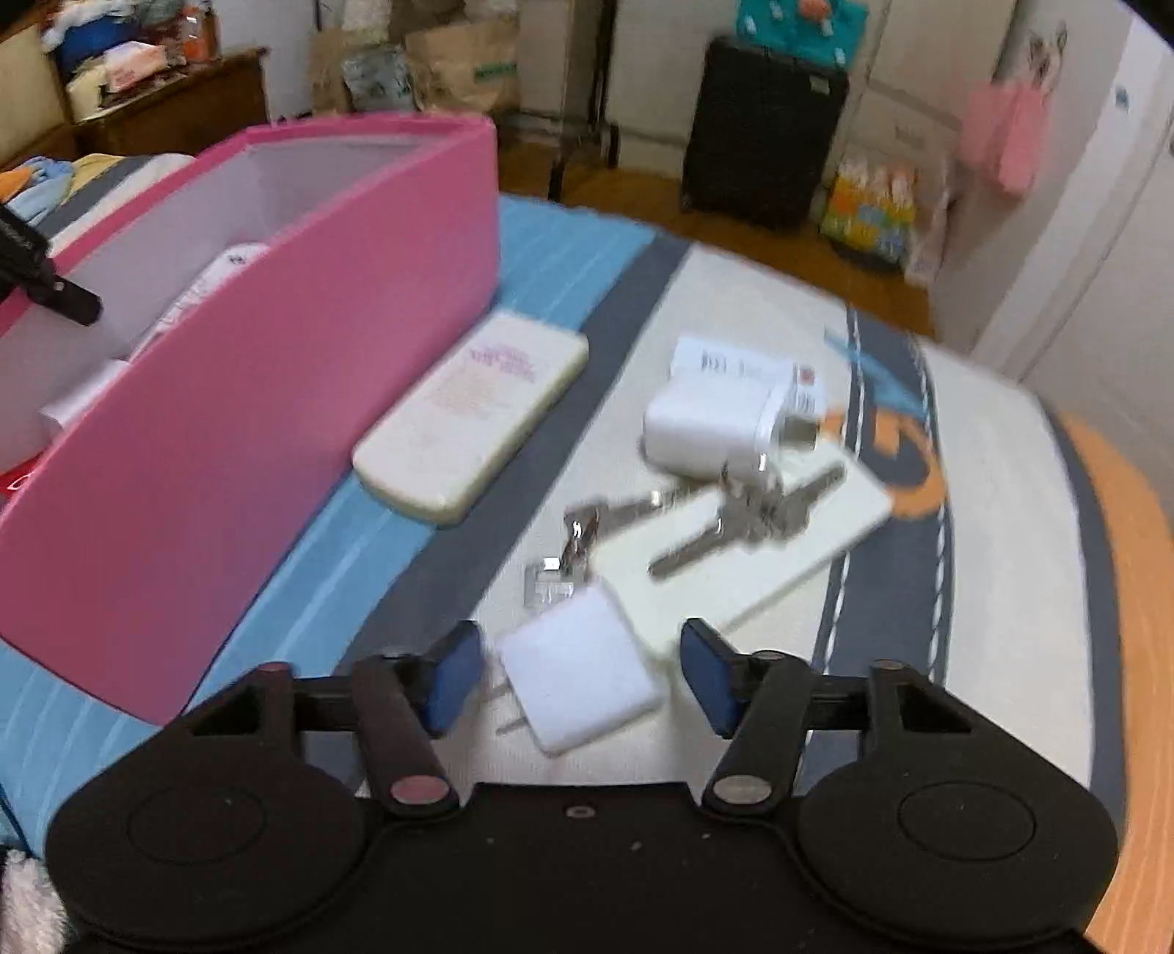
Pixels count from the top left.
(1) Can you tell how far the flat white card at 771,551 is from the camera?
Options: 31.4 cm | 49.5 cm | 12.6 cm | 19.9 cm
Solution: 19.9 cm
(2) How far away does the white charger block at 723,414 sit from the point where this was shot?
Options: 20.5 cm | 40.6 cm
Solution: 20.5 cm
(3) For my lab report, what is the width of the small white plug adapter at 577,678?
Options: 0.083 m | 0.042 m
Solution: 0.042 m
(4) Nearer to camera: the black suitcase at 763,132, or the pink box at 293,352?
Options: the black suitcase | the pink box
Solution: the pink box
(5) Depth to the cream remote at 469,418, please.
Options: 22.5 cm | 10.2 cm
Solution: 22.5 cm
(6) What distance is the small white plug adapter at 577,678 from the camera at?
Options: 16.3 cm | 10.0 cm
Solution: 16.3 cm
